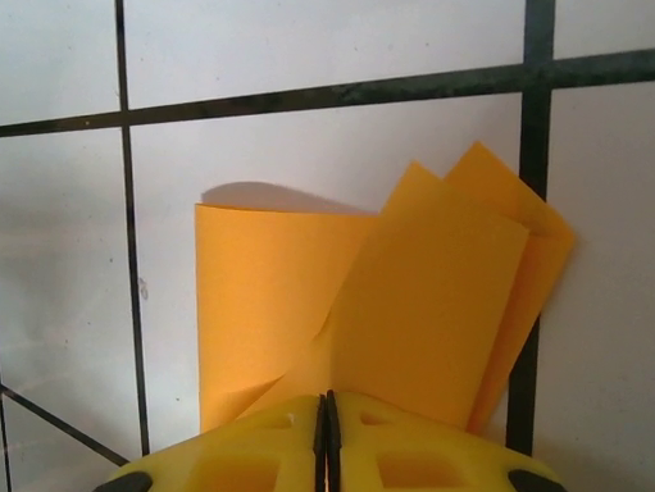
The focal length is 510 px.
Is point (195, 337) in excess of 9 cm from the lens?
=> Yes.
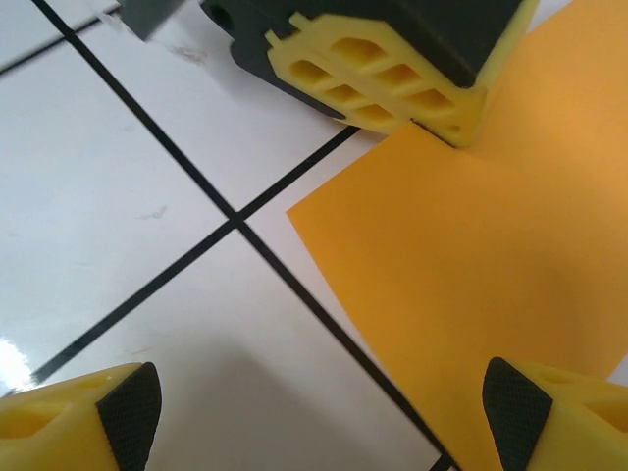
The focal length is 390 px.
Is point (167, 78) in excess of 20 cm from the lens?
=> No.
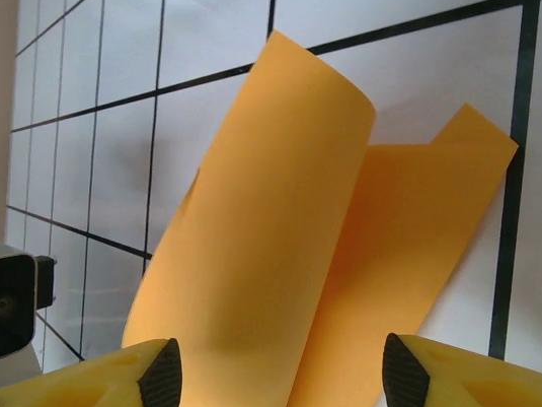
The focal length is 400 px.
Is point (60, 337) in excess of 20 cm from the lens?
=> Yes.
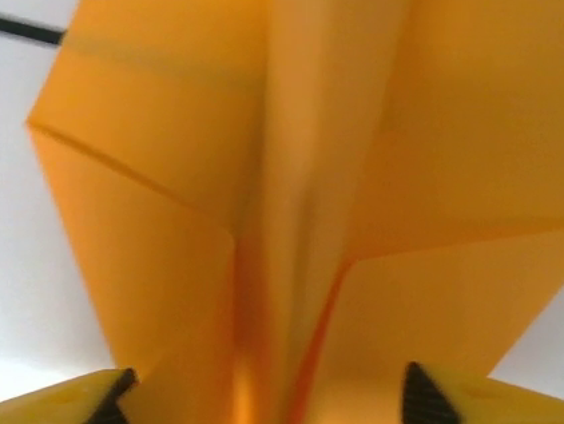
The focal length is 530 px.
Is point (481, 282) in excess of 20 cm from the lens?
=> No.
